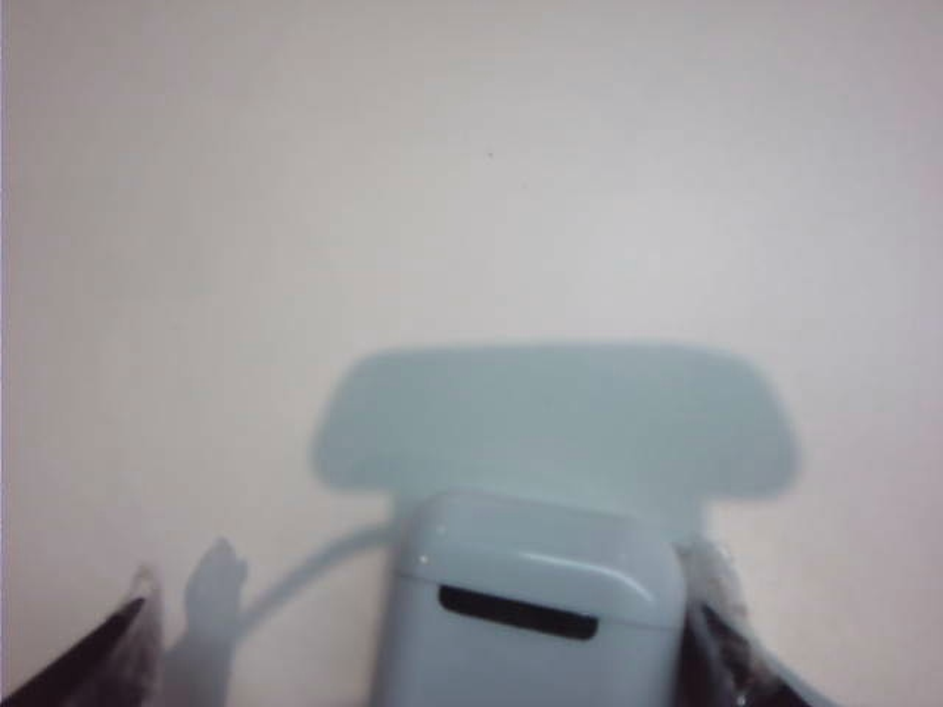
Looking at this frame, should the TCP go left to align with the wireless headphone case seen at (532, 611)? No.
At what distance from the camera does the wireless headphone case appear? Approx. 9.1 centimetres.
